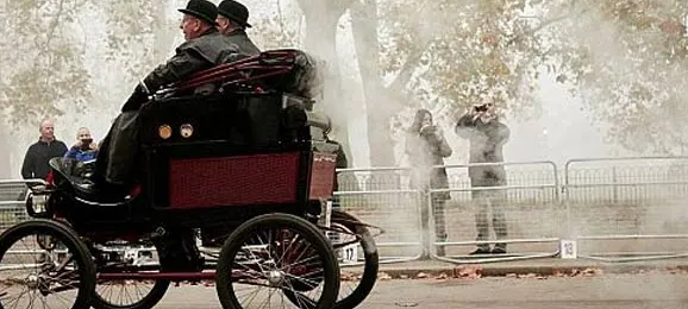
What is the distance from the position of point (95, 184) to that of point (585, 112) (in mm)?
4657

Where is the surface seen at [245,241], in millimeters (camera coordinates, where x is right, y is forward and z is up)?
(-542, 6780, -483)

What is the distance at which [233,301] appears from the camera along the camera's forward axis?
268 inches

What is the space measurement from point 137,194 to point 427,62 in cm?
584

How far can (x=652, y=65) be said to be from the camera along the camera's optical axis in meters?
8.79

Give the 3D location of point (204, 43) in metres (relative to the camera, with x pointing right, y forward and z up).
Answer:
(-0.81, 7.09, 0.64)

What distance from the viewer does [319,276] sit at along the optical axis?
687cm

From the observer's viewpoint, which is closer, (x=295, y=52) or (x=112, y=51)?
(x=295, y=52)

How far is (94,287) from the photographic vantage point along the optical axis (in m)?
6.90

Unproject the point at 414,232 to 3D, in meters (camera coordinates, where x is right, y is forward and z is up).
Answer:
(0.70, 12.22, -0.77)

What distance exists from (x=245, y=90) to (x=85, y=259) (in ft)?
4.28

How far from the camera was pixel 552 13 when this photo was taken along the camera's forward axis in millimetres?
9084

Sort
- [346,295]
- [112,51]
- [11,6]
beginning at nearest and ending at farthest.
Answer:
[346,295] < [11,6] < [112,51]

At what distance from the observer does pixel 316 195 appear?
7.08m

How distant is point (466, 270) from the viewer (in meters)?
11.5

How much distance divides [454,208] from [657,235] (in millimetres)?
1956

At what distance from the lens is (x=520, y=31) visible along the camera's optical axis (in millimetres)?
9367

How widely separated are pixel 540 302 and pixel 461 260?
3363 millimetres

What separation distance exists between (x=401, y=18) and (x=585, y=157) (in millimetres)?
2930

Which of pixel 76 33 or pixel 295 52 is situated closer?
pixel 295 52

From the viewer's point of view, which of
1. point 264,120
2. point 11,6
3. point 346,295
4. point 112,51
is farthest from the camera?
point 112,51

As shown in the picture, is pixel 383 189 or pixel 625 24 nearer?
pixel 625 24

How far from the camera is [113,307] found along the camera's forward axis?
8133 mm
